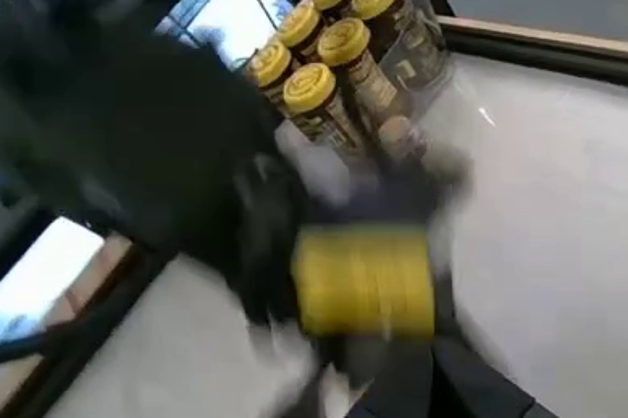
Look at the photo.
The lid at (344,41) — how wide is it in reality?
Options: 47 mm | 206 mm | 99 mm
47 mm

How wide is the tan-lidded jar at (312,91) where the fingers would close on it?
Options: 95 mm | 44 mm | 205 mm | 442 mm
44 mm

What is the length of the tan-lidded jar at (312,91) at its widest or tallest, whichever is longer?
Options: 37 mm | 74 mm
74 mm

